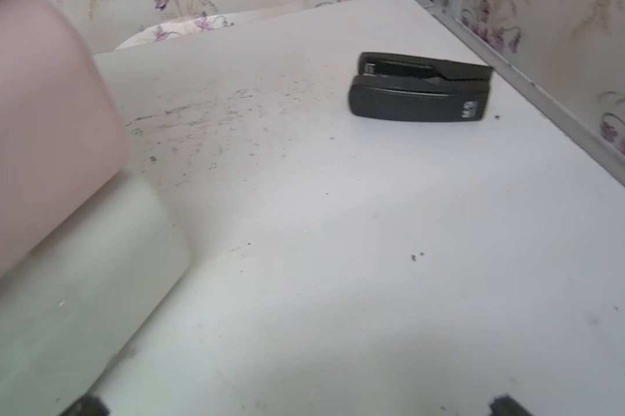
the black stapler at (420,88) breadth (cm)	5
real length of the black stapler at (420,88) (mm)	98
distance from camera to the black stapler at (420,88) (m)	0.29
